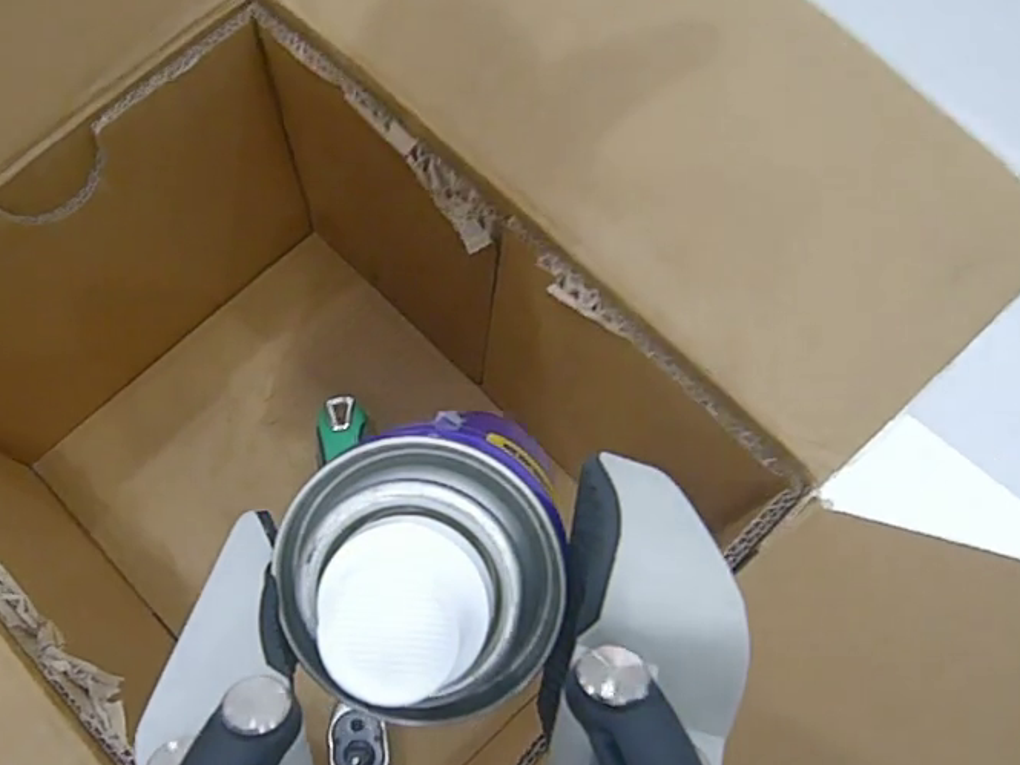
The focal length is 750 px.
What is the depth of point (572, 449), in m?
0.388
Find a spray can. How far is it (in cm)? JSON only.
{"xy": [421, 554], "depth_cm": 9.8}
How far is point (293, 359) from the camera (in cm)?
43.4
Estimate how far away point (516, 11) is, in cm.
27.7
